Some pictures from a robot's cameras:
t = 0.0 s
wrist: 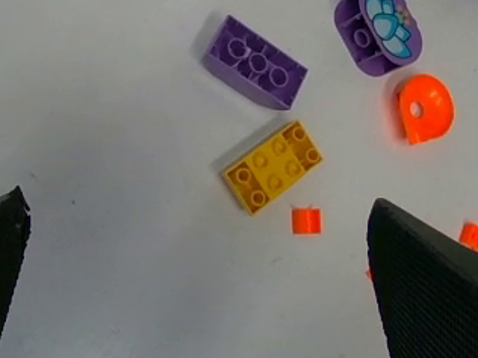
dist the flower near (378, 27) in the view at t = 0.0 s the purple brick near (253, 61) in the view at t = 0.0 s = 9cm
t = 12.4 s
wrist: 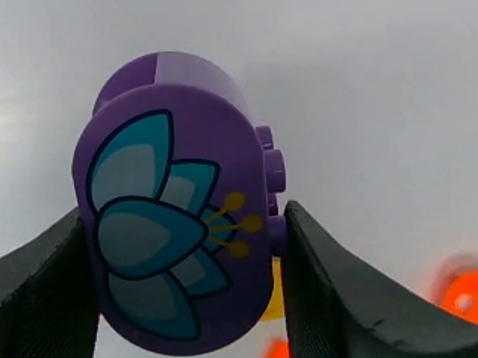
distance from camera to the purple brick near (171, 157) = 12cm
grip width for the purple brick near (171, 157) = 4cm
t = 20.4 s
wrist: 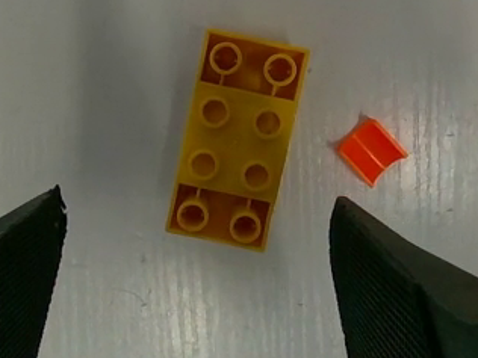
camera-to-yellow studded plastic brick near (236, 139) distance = 18cm
